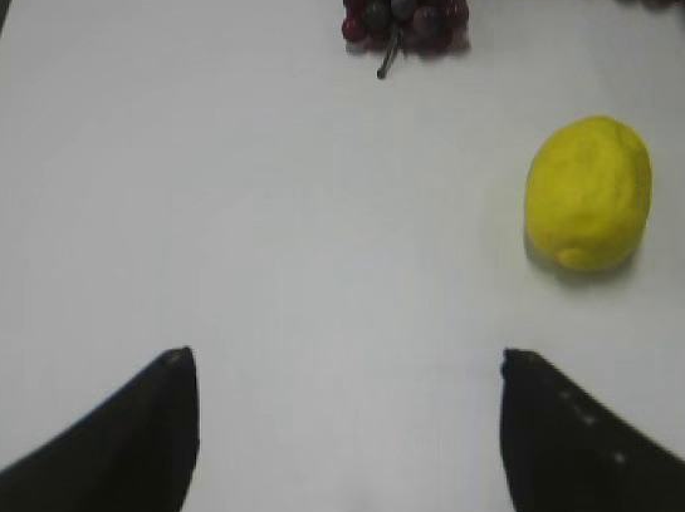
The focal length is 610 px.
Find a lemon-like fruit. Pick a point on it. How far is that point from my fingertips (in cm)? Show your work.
Where the fingertips would meet: at (348, 397), depth ≈ 12.0 cm
Lemon-like fruit: at (588, 186), depth ≈ 29.8 cm
Ahead = object depth - fingertip depth = 29.8 - 12.0 = 17.8 cm
Right of the fingertips ≈ 11.9 cm
Down from the fingertips ≈ -5.4 cm
Distance = √(ahead² + right² + down²) = √(17.8² + 11.9² + (-5.4)²) = 22.1 cm
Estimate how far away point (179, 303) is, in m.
0.35
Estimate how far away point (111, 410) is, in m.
0.09
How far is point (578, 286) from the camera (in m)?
0.34
